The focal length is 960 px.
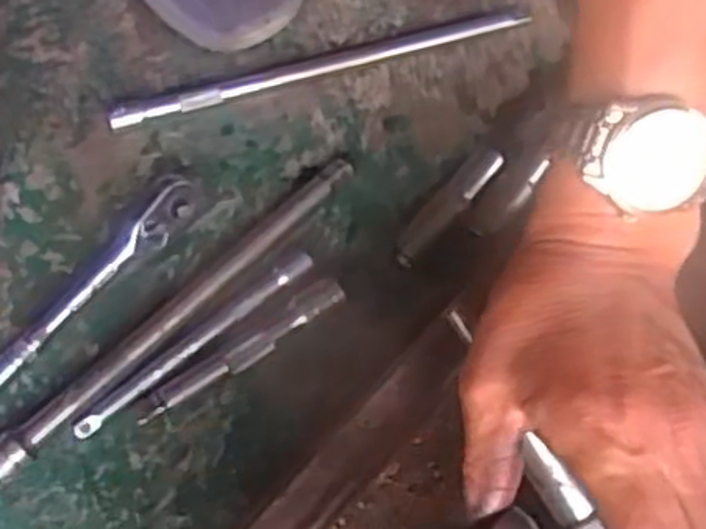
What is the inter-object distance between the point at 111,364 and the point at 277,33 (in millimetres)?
218

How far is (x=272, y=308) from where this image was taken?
1.663ft

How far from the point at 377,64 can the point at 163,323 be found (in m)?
0.197

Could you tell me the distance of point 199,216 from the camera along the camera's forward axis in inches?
20.69

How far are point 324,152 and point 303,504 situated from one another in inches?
8.95

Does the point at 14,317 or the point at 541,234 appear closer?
the point at 541,234

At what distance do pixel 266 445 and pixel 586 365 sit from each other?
228mm

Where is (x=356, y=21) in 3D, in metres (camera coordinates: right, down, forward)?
(0.002, -0.145, 0.575)

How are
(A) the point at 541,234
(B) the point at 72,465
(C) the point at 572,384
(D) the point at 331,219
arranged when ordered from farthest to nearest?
(D) the point at 331,219, (B) the point at 72,465, (A) the point at 541,234, (C) the point at 572,384

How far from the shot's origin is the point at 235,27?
531 mm

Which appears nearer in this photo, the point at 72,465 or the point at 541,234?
the point at 541,234

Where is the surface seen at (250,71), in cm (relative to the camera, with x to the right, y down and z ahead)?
(-5.9, -11.2, 55.1)

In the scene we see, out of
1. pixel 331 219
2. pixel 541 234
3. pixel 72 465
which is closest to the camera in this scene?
pixel 541 234

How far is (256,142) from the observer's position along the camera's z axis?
1.787 ft

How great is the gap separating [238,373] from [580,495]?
198 mm

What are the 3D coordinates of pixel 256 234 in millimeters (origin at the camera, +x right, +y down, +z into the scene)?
(-52, -16, 520)

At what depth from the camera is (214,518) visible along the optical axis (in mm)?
482

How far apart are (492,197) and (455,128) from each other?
5.1cm

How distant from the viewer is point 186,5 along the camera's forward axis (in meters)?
0.527

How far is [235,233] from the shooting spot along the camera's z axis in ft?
1.764

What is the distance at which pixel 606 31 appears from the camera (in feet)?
1.099

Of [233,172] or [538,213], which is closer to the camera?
[538,213]

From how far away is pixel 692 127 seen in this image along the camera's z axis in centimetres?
33.4
